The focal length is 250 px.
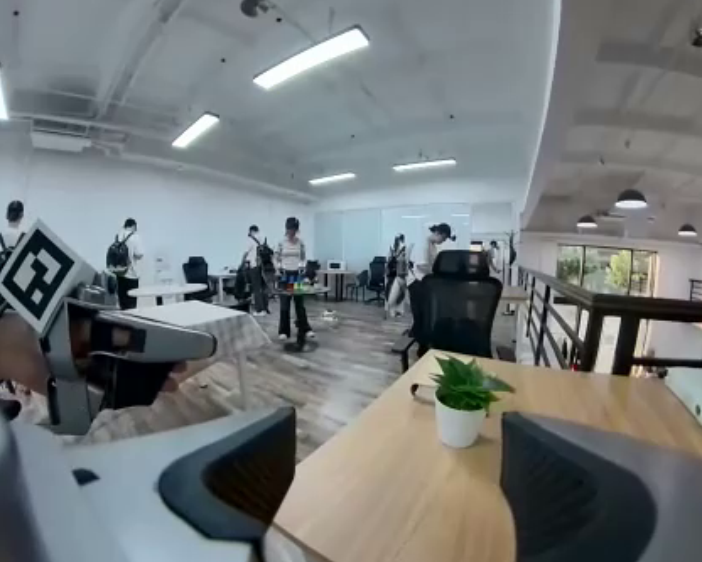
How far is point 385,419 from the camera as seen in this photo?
1.679 ft

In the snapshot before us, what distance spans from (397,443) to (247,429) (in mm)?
465

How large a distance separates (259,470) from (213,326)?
5.225 ft

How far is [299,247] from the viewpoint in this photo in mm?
3463

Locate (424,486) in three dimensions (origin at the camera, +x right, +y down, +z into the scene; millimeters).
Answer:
(103, 325, 317)

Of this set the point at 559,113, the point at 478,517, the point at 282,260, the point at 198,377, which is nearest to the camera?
the point at 478,517

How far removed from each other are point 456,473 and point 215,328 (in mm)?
1480

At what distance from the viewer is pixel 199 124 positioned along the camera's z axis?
2858mm

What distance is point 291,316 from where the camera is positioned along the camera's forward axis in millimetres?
4252

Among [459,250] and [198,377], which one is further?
[198,377]

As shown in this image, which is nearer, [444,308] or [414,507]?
[414,507]

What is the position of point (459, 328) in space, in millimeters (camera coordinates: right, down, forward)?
(667, 294, 1449)

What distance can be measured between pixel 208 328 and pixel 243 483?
1586mm

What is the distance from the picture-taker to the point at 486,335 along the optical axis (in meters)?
1.374

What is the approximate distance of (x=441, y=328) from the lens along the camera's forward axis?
149.7 cm

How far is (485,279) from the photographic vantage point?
55.57 inches

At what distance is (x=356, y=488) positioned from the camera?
0.328m

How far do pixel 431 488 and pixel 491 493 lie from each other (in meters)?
0.096

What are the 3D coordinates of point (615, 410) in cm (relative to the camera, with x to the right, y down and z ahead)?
(63.6, 32.5, 37.3)

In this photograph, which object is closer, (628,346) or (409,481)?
(409,481)

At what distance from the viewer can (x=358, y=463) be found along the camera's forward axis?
0.385m

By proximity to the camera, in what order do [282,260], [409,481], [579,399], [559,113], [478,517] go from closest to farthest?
[478,517] < [409,481] < [579,399] < [559,113] < [282,260]
